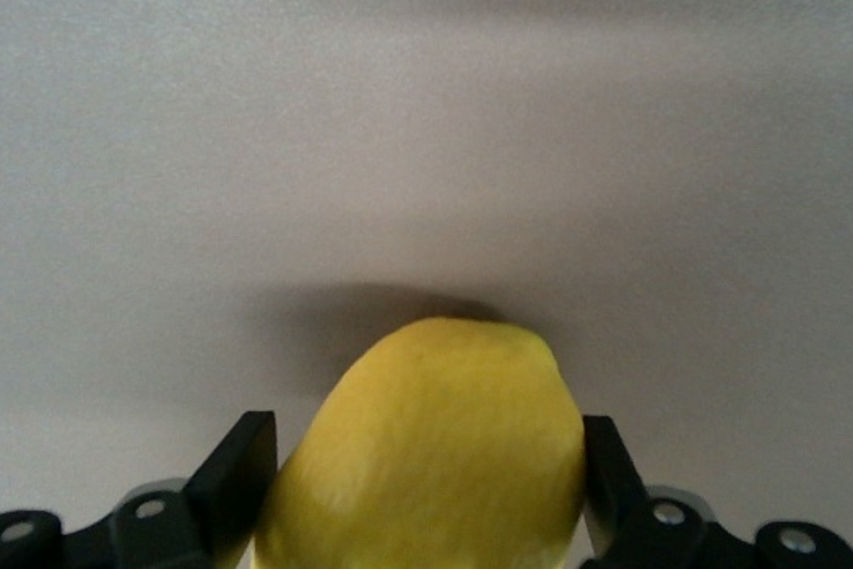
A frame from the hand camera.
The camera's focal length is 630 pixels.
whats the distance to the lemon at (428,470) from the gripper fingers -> Around 5.3 cm.
